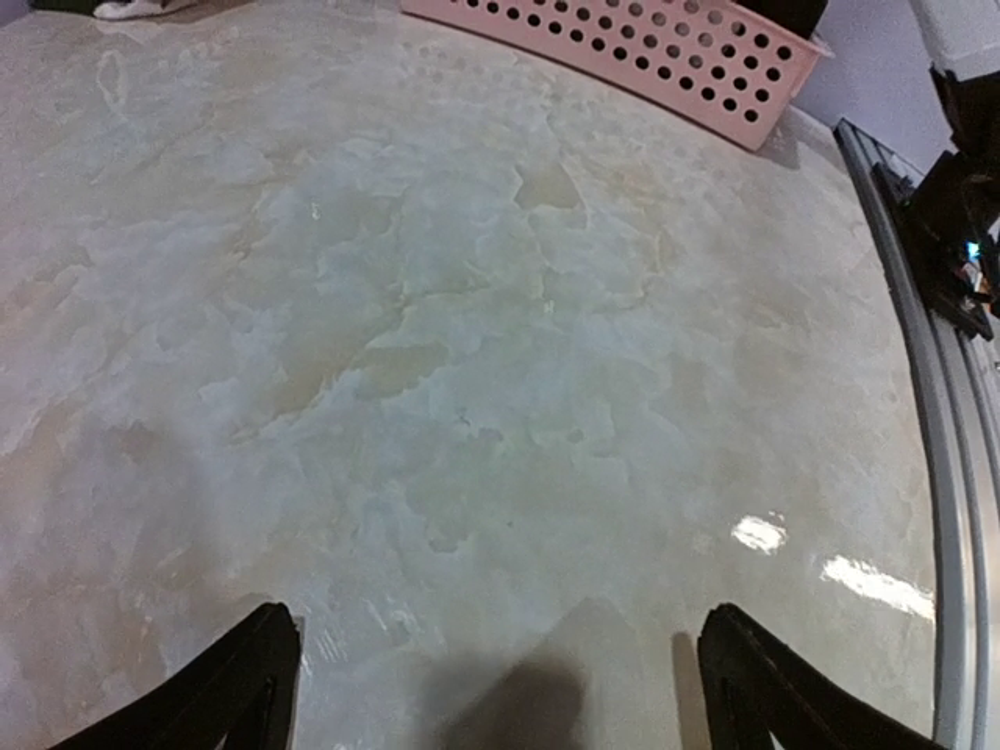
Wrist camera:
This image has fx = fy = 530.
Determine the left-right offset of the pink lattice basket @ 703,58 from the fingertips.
4.8 in right

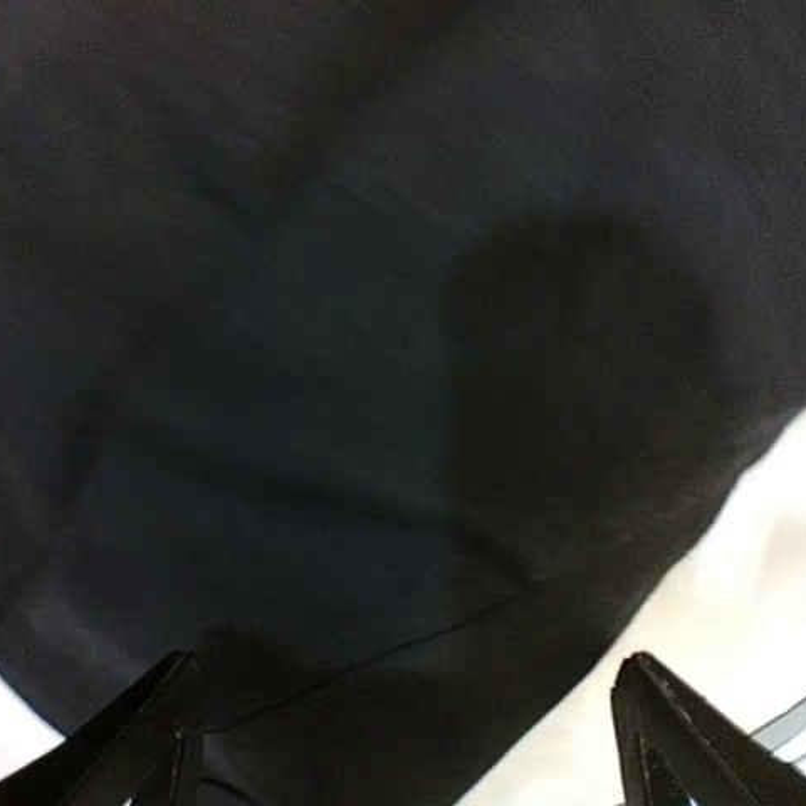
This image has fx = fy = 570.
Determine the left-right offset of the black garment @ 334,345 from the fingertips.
0.5 in left

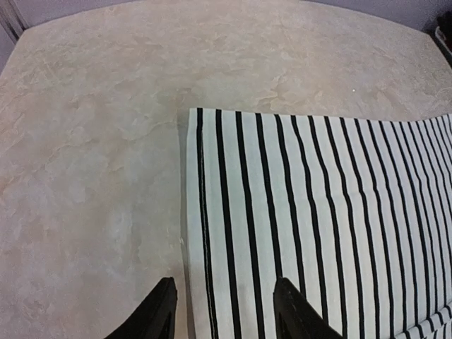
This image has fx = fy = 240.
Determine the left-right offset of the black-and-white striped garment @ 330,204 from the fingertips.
3.7 in right

